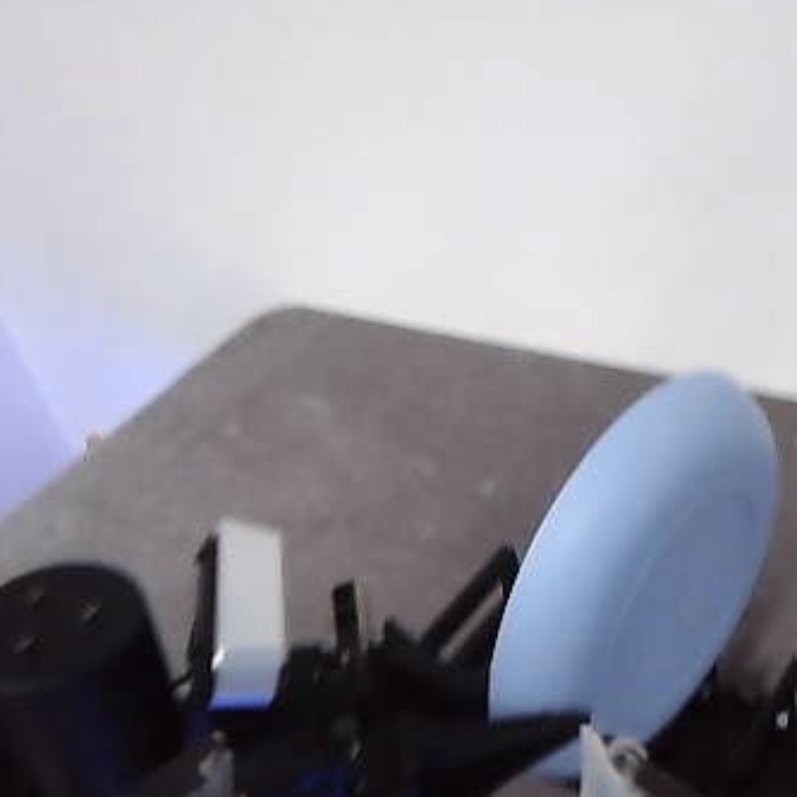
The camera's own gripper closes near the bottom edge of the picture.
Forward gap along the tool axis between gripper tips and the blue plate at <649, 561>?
roughly 283 millimeters
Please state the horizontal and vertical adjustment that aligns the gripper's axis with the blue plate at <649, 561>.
right by 90 millimeters; down by 85 millimeters
